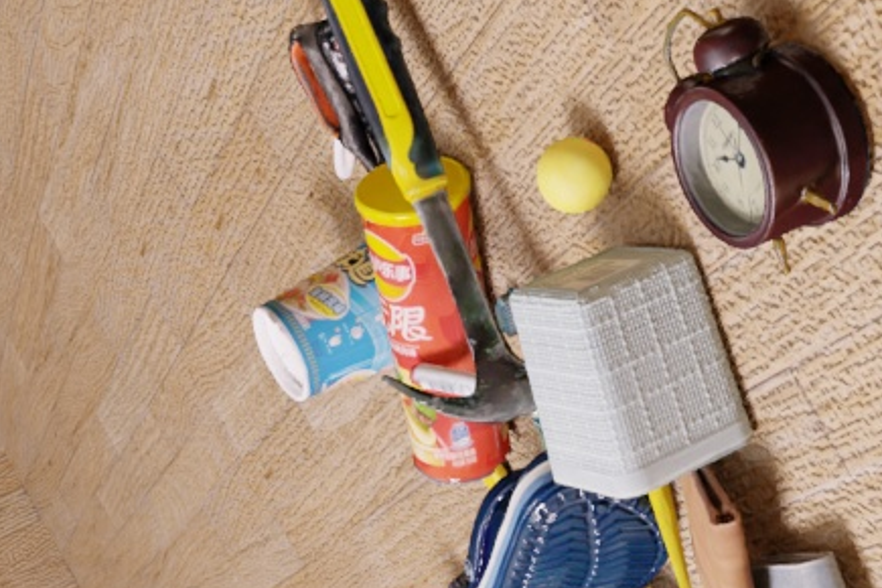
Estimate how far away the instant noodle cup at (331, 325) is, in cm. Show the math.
Edge pixels: (257, 347), (381, 303)
Real size parallel to the image plane: about 9.1 cm
Size in pixels = sqrt((381 - 257)^2 + (347 - 303)^2) = 132 px
Focal length: about 1860 px
Distance from the camera = focal length * real size / size in pixels = 1860 * 9.1 / 132 = 128.2 cm
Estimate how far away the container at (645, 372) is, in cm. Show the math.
Edge pixels: (591, 256), (664, 485)
Real size parallel to the image plane: about 12.9 cm
Size in pixels = sqrt((664 - 591)^2 + (485 - 256)^2) = 240 px
Distance from the camera = focal length * real size / size in pixels = 1860 * 12.9 / 240 = 100.0 cm
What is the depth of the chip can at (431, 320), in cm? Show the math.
Edge pixels: (388, 168), (435, 480)
Real size parallel to the image plane: about 20.4 cm
Size in pixels = sqrt((435 - 388)^2 + (480 - 168)^2) = 316 px
Distance from the camera = focal length * real size / size in pixels = 1860 * 20.4 / 316 = 120.1 cm
